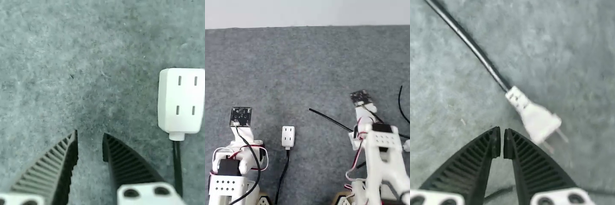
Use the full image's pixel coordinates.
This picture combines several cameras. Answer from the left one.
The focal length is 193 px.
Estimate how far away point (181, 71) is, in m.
0.130
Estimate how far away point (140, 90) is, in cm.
15.0
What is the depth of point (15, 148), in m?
0.141
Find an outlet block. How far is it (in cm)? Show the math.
Position in the image: (182, 100)
Endpoints: (179, 132), (183, 68)
Size in the image = sqrt((183 - 179)^2 + (132 - 68)^2) = 64 px
True size: about 4.4 cm
Distance = focal length * true size / size in the image = 193 * 4.4 / 64 = 13.3 cm
